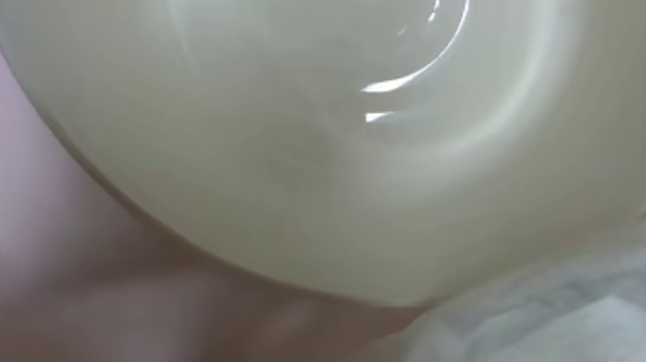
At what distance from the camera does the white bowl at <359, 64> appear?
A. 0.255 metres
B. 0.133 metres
B.
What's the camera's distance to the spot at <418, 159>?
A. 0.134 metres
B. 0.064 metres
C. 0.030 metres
A.
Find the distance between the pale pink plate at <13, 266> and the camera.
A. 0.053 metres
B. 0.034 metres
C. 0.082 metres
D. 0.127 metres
D.
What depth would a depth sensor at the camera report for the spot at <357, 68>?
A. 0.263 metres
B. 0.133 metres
B.
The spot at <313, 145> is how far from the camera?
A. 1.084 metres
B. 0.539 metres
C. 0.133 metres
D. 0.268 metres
C.
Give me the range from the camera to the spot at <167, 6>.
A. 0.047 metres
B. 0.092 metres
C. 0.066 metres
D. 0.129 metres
D.
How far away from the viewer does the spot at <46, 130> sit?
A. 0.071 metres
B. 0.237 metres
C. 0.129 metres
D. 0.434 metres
C.
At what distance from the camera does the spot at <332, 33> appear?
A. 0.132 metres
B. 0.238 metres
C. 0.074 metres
A.
